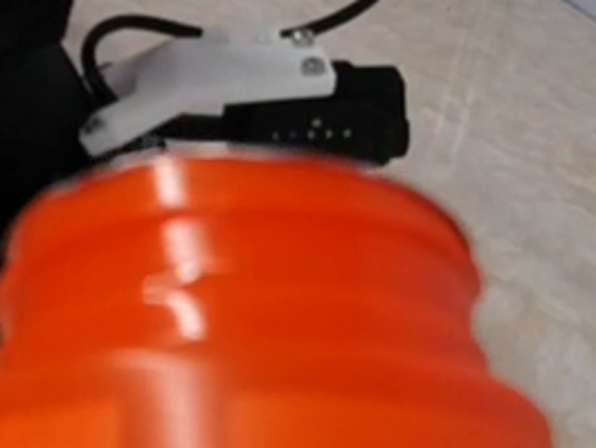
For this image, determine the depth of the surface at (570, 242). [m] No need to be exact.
0.55
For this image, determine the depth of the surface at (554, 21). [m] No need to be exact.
0.82
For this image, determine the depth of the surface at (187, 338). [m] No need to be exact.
0.07
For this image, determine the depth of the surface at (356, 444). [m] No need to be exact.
0.07
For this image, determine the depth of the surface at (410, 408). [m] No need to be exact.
0.07
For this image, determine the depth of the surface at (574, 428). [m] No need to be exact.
0.43
